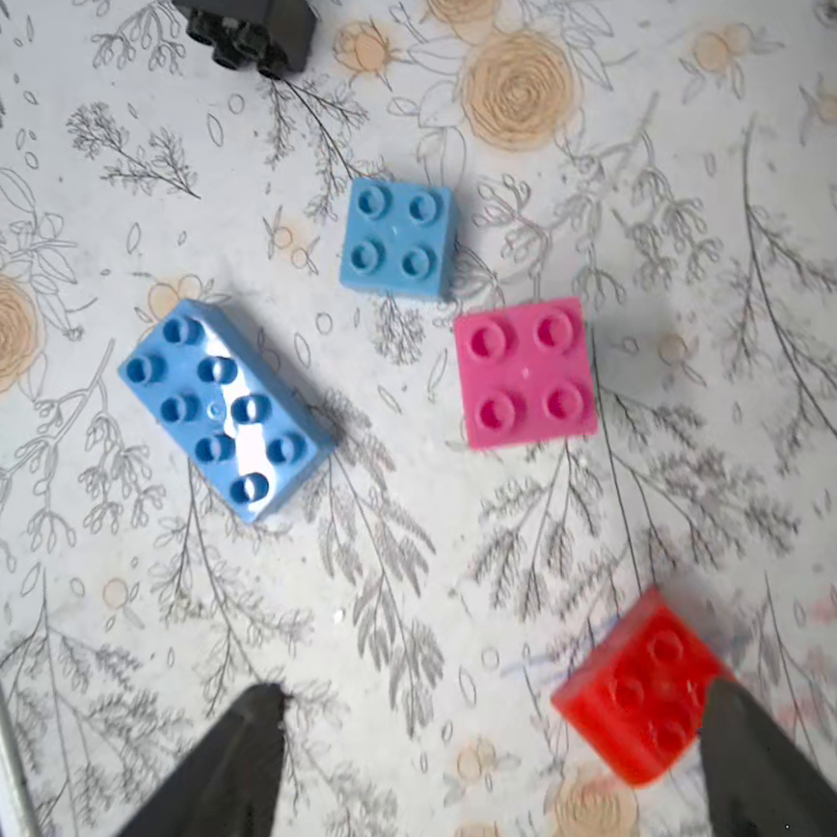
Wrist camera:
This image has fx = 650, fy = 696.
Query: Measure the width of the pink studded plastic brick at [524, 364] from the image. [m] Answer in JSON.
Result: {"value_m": 0.031}
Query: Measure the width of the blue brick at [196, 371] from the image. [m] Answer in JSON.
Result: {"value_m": 0.034}
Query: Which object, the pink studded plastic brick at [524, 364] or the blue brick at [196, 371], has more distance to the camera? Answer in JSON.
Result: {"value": "blue brick"}
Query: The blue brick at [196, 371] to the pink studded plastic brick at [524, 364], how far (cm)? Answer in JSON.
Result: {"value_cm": 10.7}
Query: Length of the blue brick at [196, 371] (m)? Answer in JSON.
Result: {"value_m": 0.063}
